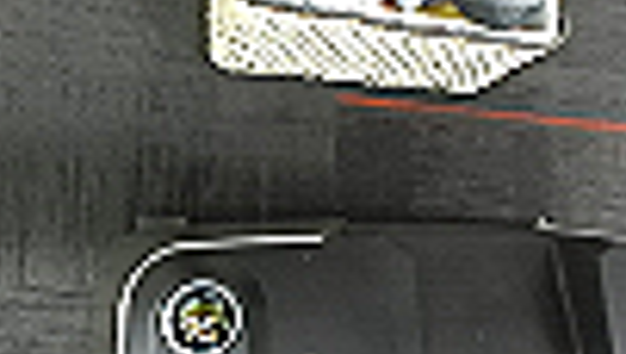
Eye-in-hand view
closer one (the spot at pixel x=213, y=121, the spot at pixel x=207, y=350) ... the spot at pixel x=207, y=350
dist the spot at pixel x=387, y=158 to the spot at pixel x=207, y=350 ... 446 mm
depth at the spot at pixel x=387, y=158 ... 761 mm
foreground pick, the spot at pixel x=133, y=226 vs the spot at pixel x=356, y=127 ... the spot at pixel x=133, y=226
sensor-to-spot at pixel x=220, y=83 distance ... 702 mm
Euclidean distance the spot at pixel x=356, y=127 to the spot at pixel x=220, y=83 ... 188 mm
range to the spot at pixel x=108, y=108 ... 656 mm
